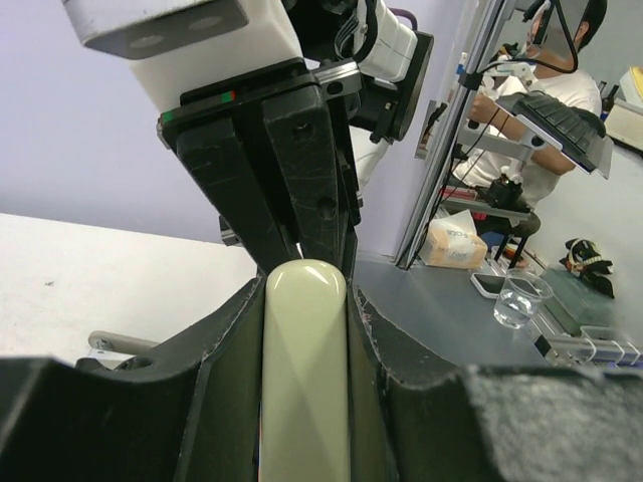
Relative to the camera, the spot at (18, 201) sits at a depth of 75.6 centimeters.
Of the pair the spot at (568, 242) and the spot at (111, 194), the one farther out is the spot at (568, 242).
In camera coordinates, the spot at (138, 352) has a depth of 50.4 centimeters.
The spot at (373, 293) appears at a camera distance of 76.4 centimeters.
When the spot at (520, 226) and the spot at (192, 458) are compared by camera distance, the farther is the spot at (520, 226).
Straight-line distance, the spot at (192, 458) to the spot at (18, 201): 89.7 centimeters.
